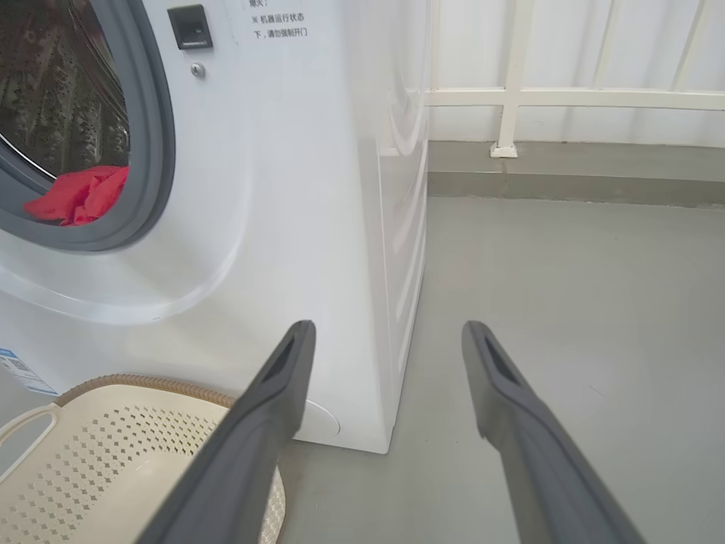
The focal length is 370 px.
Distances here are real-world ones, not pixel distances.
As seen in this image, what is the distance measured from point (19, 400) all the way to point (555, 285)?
3.323 ft

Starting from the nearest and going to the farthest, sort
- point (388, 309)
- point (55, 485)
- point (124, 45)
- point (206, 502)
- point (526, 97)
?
point (206, 502) < point (124, 45) < point (388, 309) < point (55, 485) < point (526, 97)

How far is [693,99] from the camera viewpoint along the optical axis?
0.927 metres

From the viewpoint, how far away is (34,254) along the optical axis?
1.301 ft

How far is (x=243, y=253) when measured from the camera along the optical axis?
300 mm

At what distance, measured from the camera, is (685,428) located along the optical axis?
46.9 cm

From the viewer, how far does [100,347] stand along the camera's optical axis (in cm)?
44.6

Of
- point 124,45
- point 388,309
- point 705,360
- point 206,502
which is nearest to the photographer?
point 206,502

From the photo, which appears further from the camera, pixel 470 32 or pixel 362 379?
pixel 470 32

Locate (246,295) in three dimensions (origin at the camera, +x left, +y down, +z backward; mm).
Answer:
(102, 21, -328)

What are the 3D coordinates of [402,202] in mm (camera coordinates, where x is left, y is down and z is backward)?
(-42, -74, -400)

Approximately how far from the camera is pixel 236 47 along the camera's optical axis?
212mm

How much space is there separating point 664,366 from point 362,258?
1.891ft

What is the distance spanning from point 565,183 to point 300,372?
1.095 m

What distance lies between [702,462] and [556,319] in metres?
0.293

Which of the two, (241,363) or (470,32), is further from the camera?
(470,32)

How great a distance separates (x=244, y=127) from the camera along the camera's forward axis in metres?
0.252

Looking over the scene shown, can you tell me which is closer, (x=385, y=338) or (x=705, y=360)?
(x=385, y=338)

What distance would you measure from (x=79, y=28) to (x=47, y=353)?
1.707ft

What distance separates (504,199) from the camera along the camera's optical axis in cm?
106.0

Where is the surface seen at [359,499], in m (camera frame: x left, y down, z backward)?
(0.004, 0.286, -0.442)

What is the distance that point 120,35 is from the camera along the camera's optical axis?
0.236 m

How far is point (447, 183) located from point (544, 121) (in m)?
0.399
